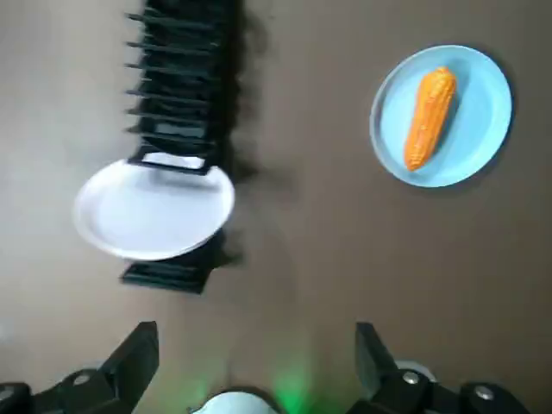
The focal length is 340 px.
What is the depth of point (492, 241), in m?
0.516
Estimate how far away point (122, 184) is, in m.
0.440
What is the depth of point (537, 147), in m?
0.469
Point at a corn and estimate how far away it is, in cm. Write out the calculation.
Location: (429, 116)
Edge pixels: (411, 170), (443, 68)
Span in pixels = sqrt((443 - 411)**2 + (170 - 68)**2) = 107 px
True span ~ 13.3 cm
Depth = focal length * true span / span in pixels = 340 * 13.3 / 107 = 42.3 cm
